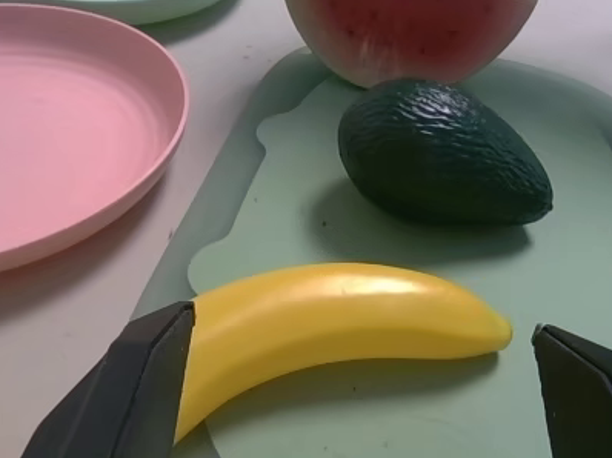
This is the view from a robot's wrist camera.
Determine the length of the avocado @ (428,154). approx. 3.2 inches
What does the avocado @ (428,154) measure across? approx. 2.3 inches
Of the banana @ (271,325) and the avocado @ (428,154), which has the smaller depth? the banana
